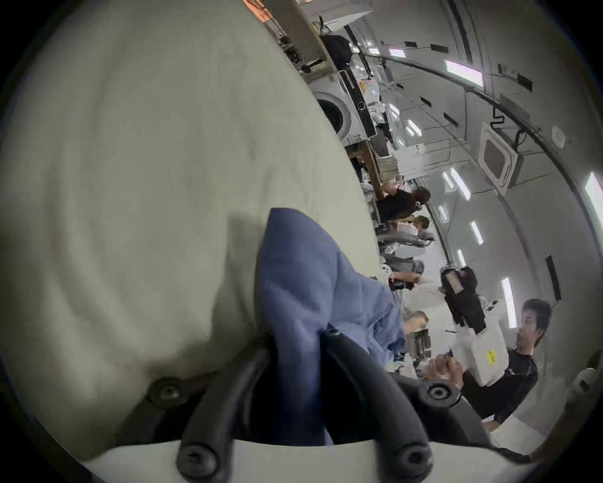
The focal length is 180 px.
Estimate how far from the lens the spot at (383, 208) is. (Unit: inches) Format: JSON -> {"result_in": 64.9}
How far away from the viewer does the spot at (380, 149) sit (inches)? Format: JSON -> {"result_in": 62.1}
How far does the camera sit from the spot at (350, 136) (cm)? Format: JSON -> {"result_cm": 120.0}
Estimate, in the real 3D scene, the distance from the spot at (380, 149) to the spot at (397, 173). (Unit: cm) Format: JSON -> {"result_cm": 32.5}
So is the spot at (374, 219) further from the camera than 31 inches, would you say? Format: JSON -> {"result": true}
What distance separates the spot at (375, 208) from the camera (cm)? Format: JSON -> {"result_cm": 143.9}
